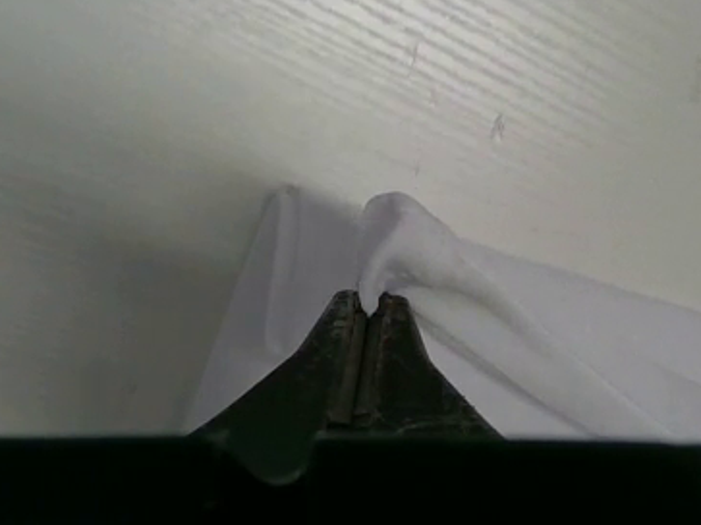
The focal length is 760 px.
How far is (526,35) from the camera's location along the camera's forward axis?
20.7 cm

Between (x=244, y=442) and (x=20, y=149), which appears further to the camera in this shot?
(x=20, y=149)

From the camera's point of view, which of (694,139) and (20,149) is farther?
(694,139)

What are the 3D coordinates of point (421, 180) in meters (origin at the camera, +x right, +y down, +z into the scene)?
(0.020, -0.023, 0.212)

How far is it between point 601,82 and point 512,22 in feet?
0.11

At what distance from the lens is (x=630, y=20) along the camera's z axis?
210 millimetres

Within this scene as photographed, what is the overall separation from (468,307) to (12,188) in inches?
5.00

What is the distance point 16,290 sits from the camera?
7.98 inches

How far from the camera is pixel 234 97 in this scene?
19.9 cm

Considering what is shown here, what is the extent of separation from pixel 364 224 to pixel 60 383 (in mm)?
92

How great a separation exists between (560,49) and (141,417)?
15.7cm

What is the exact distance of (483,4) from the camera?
7.99 inches

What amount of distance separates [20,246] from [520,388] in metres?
0.15

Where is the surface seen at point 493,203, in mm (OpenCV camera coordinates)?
(42, -17, 217)

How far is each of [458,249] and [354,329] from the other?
10.2 centimetres

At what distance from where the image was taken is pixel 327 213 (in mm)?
210

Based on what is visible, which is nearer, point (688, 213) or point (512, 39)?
point (512, 39)

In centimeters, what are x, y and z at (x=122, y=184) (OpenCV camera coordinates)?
(-5.9, -2.0, 20.0)

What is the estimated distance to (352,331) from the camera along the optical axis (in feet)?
0.39

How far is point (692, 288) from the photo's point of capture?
0.770 feet

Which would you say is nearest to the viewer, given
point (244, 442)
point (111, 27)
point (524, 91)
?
point (244, 442)

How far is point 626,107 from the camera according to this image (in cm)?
21.7

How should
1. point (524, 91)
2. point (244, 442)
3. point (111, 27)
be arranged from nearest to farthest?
point (244, 442) < point (111, 27) < point (524, 91)
